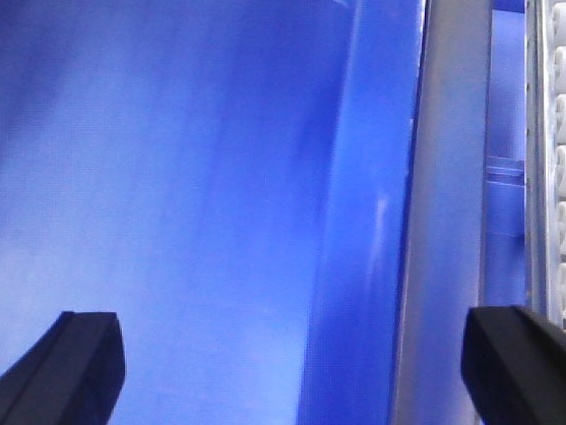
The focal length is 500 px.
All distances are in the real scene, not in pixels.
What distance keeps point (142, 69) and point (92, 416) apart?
24.8 cm

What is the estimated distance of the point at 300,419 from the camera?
6.23 inches

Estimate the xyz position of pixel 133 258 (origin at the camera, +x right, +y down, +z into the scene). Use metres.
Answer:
(-0.078, 0.024, 0.263)

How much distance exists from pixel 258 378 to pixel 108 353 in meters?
0.15

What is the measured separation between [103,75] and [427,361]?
244 millimetres

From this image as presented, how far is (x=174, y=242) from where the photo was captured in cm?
26.6

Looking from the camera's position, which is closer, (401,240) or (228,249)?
(401,240)

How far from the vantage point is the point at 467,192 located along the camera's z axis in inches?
8.25

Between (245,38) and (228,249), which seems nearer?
(228,249)

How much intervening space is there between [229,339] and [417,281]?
0.342 feet

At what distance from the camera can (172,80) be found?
0.988 feet

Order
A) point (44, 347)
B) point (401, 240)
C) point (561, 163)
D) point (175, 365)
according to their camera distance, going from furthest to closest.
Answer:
point (561, 163) → point (175, 365) → point (401, 240) → point (44, 347)

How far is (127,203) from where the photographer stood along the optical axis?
0.27 meters

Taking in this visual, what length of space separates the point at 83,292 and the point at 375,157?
0.536 ft

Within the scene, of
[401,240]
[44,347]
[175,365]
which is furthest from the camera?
[175,365]

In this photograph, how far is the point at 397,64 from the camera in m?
0.20

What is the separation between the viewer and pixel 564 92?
0.32 meters

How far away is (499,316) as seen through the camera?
0.10 m

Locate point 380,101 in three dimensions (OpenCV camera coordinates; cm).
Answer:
(3.8, -4.4, 19.7)

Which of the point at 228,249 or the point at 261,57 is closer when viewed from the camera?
the point at 228,249

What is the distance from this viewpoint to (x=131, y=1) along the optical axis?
1.052ft

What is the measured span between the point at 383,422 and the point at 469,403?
31 mm

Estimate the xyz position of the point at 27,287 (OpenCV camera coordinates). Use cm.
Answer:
(-13.0, 3.8, 25.9)
